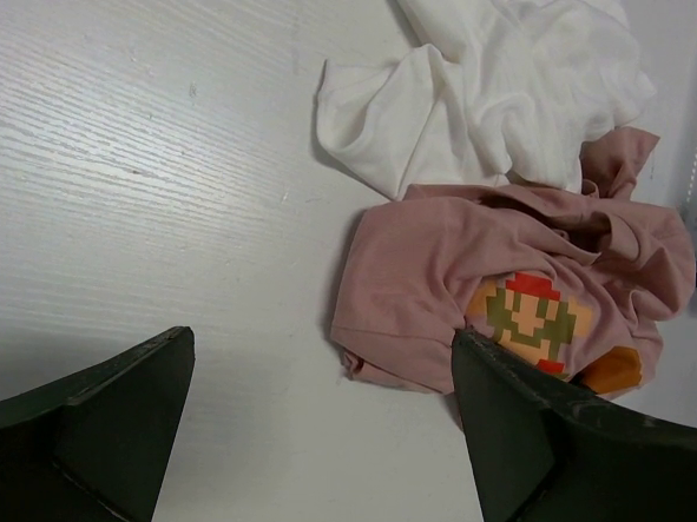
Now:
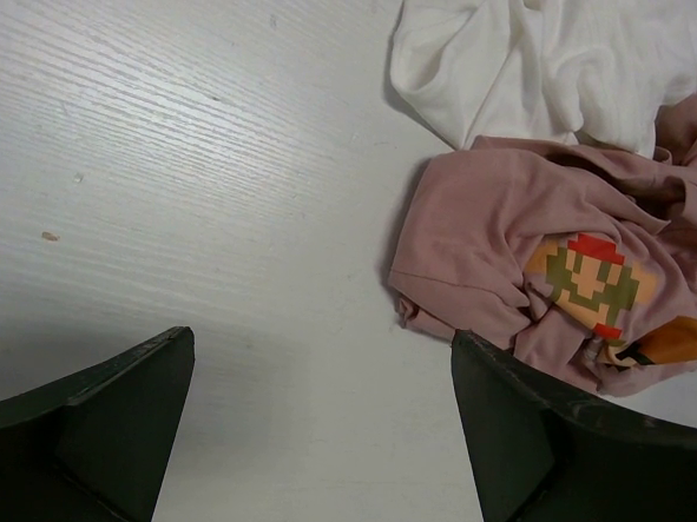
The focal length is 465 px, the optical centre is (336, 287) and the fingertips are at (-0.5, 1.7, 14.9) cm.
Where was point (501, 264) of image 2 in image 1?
[442, 310]
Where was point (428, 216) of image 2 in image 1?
[366, 269]
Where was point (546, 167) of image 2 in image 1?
[477, 212]
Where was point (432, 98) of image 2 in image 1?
[361, 153]
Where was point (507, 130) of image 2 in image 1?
[439, 176]
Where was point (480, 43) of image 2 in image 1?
[404, 96]
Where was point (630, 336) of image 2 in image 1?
[572, 369]
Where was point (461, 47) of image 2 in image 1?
[386, 102]
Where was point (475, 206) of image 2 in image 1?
[412, 255]
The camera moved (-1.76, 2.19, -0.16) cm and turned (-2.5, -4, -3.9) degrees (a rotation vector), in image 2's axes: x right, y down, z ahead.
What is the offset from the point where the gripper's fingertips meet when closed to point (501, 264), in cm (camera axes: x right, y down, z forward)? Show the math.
In image 1: (442, 310)
Lens distortion: small
With the camera's turn undone = (442, 310) rotated by (2.5, 4, 3.9) degrees = (475, 298)
Parallax in y = 298 − 264 = 34 px
Pixels from centre = 298 − 287 = 11 px
Depth = (focal length × move down − pixels from centre × move ahead) ÷ parallax = (465 × 2.19 − 11 × (-0.16)) ÷ 34 = (1018.35 − (-1.76)) ÷ 34 = 1020.11 ÷ 34 = 30.0 cm
Right of the camera = (x − centre x) × depth ÷ focal length = (501 − 336) × 30.0 ÷ 465 = 10.6 cm
Down from the camera = (y − centre y) × depth ÷ focal length = (264 − 287) × 30.0 ÷ 465 = -1.5 cm
From the fingertips = (right, down, depth) − fingertips = (10.6, -1.5, 30.0) − (-0.5, 1.7, 14.9) = (11.1, -3.2, 15.1) cm
Is that point where the fingertips would close? no
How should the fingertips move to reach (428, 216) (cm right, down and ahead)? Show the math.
In image 1: (366, 269)
Lens distortion: small
With the camera's turn undone = (366, 269) rotated by (2.5, 4, 3.9) degrees = (401, 252)
Parallax in y = 252 − 216 = 36 px
Pixels from centre = 252 − 287 = -35 px
Depth = (focal length × move down − pixels from centre × move ahead) ÷ parallax = (465 × 2.19 − (-35) × (-0.16)) ÷ 36 = (1018.35 − 5.6) ÷ 36 = 1012.75 ÷ 36 = 28.1 cm
Right of the camera = (x − centre x) × depth ÷ focal length = (428 − 336) × 28.1 ÷ 465 = 5.6 cm
Down from the camera = (y − centre y) × depth ÷ focal length = (216 − 287) × 28.1 ÷ 465 = -4.3 cm
From the fingertips = (right, down, depth) − fingertips = (5.6, -4.3, 28.1) − (-0.5, 1.7, 14.9) = (6.1, -6.0, 13.2) cm
Is that point where the fingertips would close? no
